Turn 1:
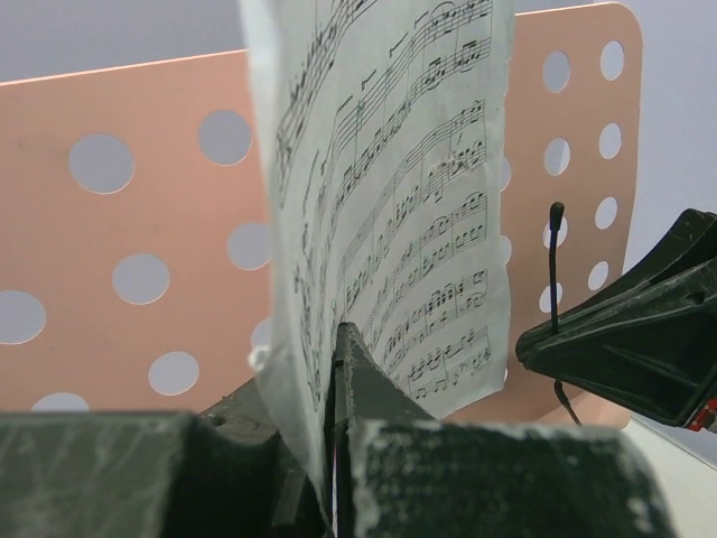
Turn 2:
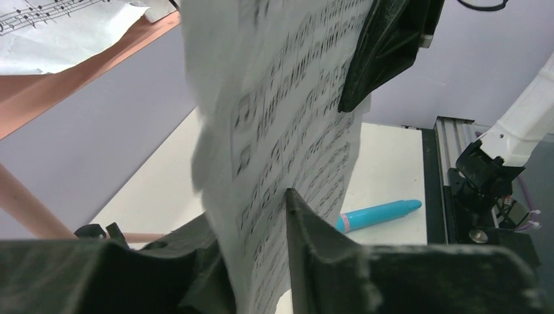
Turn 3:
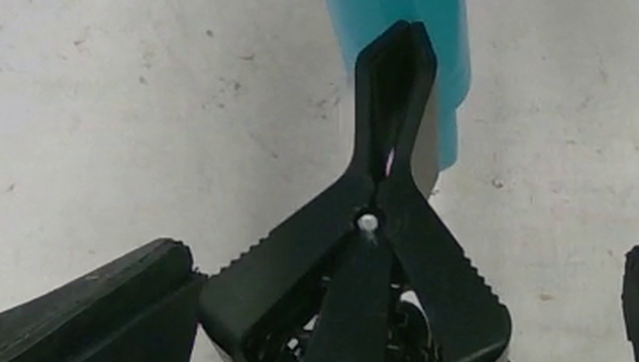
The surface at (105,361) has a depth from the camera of 11.3 cm.
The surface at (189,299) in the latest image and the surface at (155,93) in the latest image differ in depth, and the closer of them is the surface at (189,299) in the latest image.
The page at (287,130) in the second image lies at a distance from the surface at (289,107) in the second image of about 1.1 cm.
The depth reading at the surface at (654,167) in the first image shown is 79.1 cm.
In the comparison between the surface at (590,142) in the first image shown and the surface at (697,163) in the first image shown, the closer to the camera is the surface at (590,142) in the first image shown.
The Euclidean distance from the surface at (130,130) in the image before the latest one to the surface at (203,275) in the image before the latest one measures 73.6 cm.
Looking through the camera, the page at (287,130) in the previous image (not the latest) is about 12.7 cm away.
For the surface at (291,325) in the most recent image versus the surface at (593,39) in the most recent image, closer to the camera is the surface at (291,325) in the most recent image.
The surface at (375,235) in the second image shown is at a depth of 55.2 cm.
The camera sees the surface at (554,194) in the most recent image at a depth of 37.2 cm.
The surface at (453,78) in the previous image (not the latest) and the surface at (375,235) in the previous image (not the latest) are 46.3 cm apart.
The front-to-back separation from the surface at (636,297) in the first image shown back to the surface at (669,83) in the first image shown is 49.7 cm.
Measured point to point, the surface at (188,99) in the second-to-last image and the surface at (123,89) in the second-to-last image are 25.8 cm apart.
